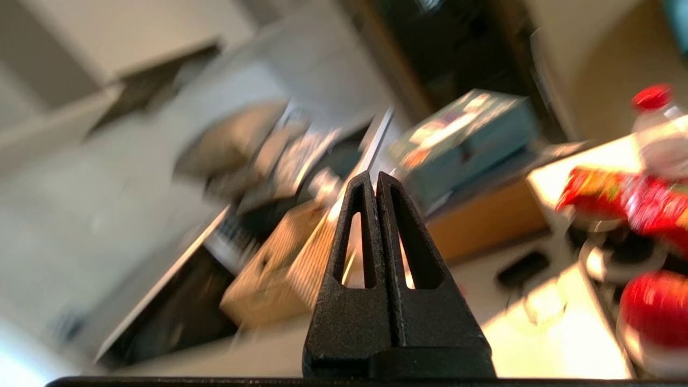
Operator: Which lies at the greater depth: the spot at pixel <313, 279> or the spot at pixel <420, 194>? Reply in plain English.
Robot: The spot at pixel <313, 279> sits farther back.
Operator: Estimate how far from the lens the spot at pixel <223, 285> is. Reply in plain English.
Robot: About 104.9 cm.
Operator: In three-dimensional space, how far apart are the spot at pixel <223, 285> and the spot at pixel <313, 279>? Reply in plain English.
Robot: approx 33.6 cm
